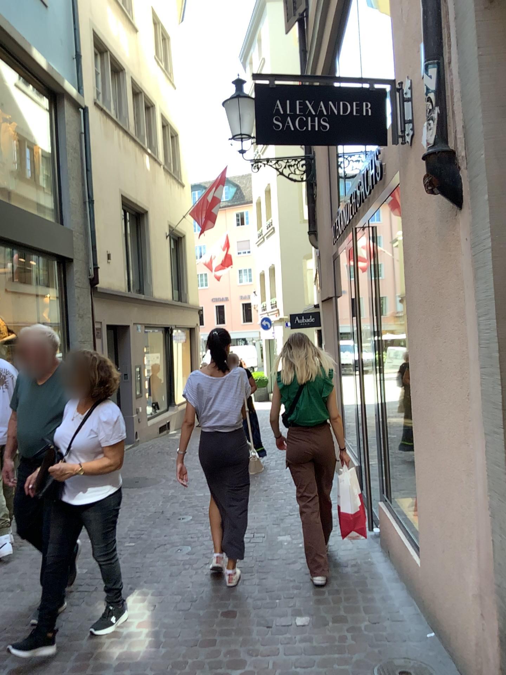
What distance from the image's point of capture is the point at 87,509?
3.01 m

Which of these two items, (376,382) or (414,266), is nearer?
(414,266)

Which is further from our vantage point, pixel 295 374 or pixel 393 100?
pixel 295 374

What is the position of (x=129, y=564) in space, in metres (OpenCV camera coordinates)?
(-0.93, 1.70, 4.18)

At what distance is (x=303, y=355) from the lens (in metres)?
3.74

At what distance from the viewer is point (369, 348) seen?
451 cm

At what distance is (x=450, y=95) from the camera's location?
7.05ft

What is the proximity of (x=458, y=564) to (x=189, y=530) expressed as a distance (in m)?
3.04

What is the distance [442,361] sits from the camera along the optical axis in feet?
8.32

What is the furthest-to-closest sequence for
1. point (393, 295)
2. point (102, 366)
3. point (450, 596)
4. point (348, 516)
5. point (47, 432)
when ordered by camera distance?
point (393, 295), point (348, 516), point (47, 432), point (102, 366), point (450, 596)

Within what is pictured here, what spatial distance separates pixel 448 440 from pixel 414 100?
146cm

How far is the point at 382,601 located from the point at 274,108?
9.05 ft

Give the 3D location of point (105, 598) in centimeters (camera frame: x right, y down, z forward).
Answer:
(-89, 157, 334)

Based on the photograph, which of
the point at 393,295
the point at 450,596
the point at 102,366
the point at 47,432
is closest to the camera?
the point at 450,596

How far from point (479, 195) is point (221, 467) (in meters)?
2.47

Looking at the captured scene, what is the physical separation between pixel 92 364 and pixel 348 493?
1900mm

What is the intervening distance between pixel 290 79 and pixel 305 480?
239cm

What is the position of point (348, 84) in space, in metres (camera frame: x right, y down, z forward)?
(0.47, -1.25, 2.79)

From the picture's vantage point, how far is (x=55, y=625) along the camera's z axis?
10.2 feet

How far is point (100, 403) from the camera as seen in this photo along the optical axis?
9.91 feet

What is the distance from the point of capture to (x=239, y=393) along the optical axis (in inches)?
147

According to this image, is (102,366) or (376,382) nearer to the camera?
(102,366)

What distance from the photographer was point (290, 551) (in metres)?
4.18
